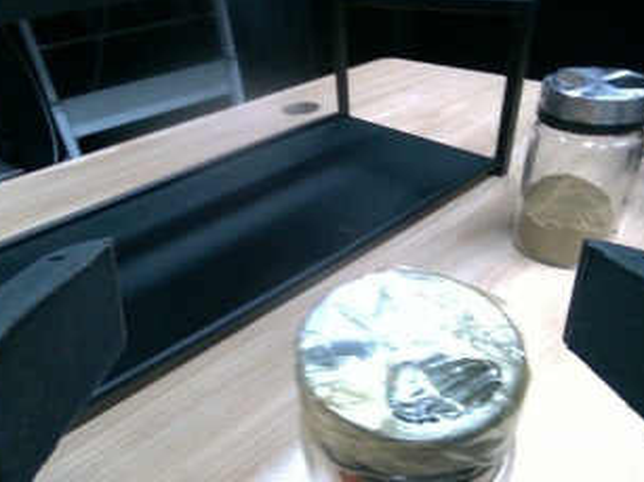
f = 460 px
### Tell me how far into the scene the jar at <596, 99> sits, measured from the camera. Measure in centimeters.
It's roughly 19 cm from the lens.

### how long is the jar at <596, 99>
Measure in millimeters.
Looks like 95 mm.

